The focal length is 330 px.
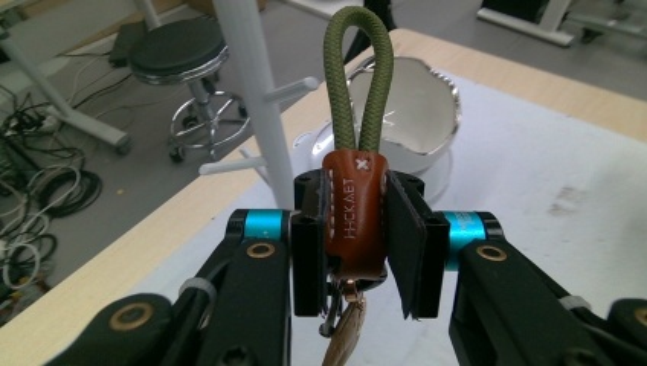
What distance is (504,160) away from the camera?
0.393 metres

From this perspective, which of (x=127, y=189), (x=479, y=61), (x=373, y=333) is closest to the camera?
(x=373, y=333)

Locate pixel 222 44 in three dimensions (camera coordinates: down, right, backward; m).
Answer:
(-0.418, -0.307, -0.998)

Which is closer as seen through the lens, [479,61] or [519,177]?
[519,177]

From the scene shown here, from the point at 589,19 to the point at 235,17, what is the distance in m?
2.079

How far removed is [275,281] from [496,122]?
1.479ft

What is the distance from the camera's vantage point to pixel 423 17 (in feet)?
6.186

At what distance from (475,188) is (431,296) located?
32.8cm

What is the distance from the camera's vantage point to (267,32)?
6.319ft

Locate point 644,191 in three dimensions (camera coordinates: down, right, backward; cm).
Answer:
(0.9, 34.4, -35.3)

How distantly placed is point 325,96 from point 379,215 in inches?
17.52

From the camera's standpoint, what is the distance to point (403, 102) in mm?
387

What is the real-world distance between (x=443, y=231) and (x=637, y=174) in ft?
1.435

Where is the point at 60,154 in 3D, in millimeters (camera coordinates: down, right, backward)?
(-119, -1111, -1384)

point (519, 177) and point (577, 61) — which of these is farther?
point (577, 61)

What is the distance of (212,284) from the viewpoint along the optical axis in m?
0.070

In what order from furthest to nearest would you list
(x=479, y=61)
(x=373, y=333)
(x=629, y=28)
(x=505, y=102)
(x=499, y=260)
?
(x=629, y=28) → (x=479, y=61) → (x=505, y=102) → (x=373, y=333) → (x=499, y=260)

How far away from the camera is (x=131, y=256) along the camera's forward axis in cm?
36.8

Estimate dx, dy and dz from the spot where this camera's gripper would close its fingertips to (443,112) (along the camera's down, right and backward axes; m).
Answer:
(-0.085, 0.120, -0.246)

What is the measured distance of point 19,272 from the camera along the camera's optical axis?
105.2cm

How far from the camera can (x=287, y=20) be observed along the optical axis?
200.6 centimetres

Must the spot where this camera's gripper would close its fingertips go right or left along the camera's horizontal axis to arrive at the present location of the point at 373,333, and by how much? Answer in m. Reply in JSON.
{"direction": "right", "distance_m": 0.033}

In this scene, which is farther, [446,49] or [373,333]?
[446,49]

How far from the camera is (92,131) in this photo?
1374 mm

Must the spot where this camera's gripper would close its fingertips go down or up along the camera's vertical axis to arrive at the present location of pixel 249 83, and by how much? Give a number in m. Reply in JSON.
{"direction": "up", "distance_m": 0.062}

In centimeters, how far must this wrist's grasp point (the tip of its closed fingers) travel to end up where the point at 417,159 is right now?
22.4

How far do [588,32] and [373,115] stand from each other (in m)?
2.133
